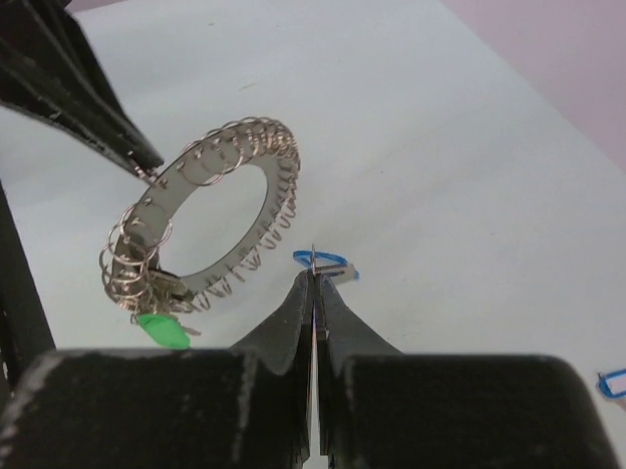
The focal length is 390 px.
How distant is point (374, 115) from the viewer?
536 mm

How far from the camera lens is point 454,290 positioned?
1.409ft

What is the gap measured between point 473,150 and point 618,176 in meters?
0.200

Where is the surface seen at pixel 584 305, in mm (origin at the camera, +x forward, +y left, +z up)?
(432, -305, -80)

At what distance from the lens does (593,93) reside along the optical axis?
0.509 m

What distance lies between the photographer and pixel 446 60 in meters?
0.597

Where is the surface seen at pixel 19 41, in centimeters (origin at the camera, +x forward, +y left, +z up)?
(13.2, 9.9, 6.5)

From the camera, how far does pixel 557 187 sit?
0.504 m

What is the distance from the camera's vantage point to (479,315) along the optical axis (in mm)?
419

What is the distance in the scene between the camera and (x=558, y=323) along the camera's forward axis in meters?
0.421

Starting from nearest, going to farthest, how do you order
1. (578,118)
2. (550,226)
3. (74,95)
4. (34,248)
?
(74,95)
(34,248)
(550,226)
(578,118)

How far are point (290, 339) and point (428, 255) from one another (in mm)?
387

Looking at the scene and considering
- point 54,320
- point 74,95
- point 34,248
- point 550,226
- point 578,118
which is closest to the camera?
point 74,95

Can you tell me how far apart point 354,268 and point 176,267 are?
19.1 cm

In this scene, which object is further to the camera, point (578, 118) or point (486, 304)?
point (578, 118)

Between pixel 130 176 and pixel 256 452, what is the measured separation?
18.68 inches

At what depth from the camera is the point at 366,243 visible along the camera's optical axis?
1.469ft

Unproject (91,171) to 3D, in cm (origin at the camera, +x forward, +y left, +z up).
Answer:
(45.8, 25.8, 7.3)

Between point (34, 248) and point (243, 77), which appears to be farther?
point (243, 77)

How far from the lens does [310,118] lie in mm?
524

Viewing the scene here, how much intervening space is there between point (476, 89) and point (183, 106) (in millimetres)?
417

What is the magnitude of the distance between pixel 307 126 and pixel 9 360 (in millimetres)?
408
